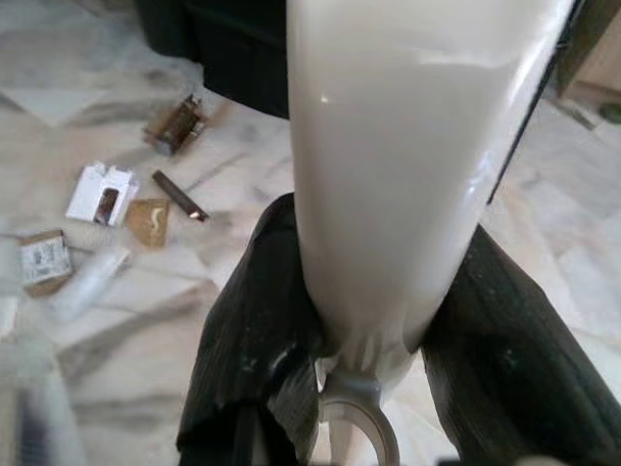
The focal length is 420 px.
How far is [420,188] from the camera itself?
0.07 metres

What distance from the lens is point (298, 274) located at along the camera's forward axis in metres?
0.06

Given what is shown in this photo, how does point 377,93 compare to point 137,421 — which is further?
point 137,421

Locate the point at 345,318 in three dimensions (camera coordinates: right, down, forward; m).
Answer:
(0.005, 0.013, 0.062)

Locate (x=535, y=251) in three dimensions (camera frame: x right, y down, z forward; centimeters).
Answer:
(54.9, 4.6, 100.4)

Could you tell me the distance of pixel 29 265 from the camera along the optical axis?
833 mm

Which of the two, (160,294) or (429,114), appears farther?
(160,294)

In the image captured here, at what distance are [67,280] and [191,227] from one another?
27.0cm

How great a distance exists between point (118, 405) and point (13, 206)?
53.3 cm

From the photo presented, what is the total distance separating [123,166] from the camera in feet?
3.43

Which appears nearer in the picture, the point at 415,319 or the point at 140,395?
the point at 415,319

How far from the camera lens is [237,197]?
102.0cm

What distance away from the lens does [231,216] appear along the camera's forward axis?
3.231 ft

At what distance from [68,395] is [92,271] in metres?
0.23

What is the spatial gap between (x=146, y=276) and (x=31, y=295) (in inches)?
8.76

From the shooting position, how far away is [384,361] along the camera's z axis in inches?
2.77

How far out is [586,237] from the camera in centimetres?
104.6
